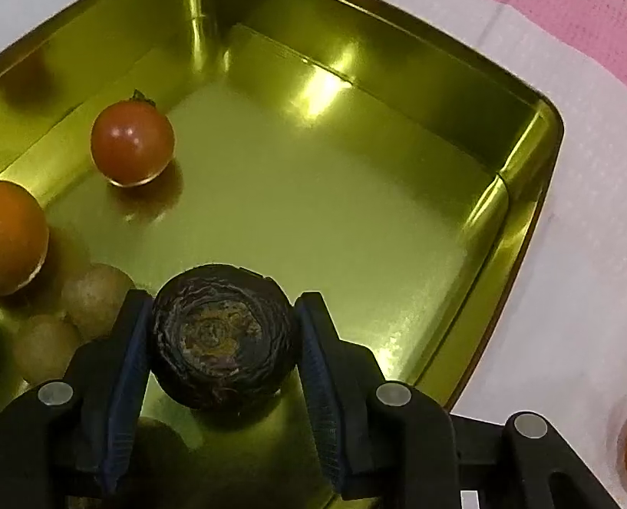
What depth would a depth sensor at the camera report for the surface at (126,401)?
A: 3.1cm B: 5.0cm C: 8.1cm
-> C
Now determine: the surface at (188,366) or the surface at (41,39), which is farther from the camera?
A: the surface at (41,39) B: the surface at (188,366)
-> A
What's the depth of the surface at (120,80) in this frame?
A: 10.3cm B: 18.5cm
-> B
